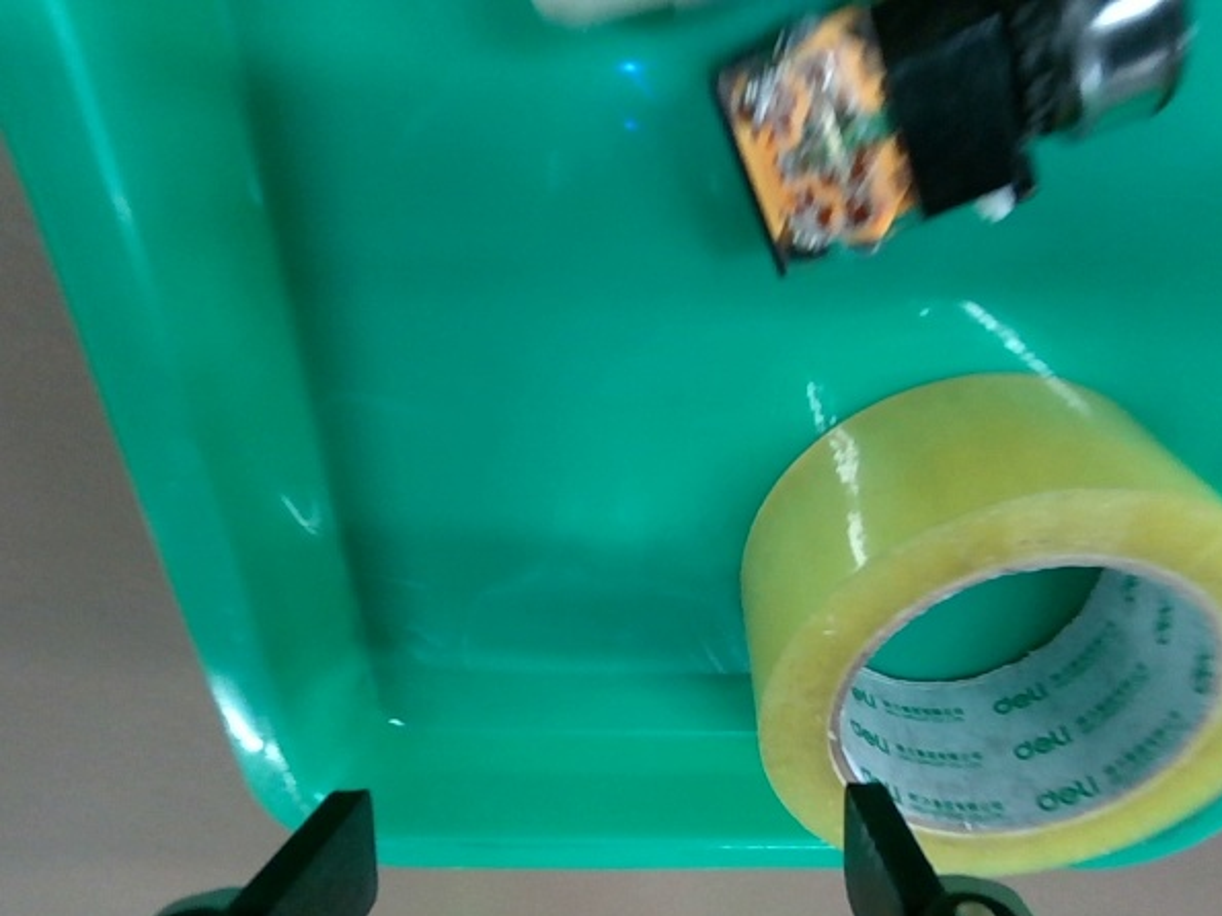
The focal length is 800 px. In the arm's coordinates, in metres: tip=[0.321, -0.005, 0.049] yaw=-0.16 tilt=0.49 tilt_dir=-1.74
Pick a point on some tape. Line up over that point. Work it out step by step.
Tape: at (1027, 617)
Where the gripper would land: (623, 624)
Offset right in the picture ≈ 0.108 m
Offset up in the picture ≈ -0.003 m
Picture right, in the arm's axes = (cos(yaw), sin(yaw)) = (cos(-0.16), sin(-0.16)) = (0.987, -0.159)
Picture up, in the arm's axes = (-sin(yaw), cos(yaw)) = (0.159, 0.987)
Move = offset right × picture right + offset up × picture up = 0.108 × (0.987, -0.159) + (-0.003) × (0.159, 0.987) = (0.106, -0.020) m
Goal = tip + move = (0.321, -0.005) + (0.106, -0.020) = (0.427, -0.025) m
Distance to move = √(0.106² + (-0.020)²) = 0.108 m
Lined up to begin with (within 0.02 m)? 0.108 ≥ 0.02, so no
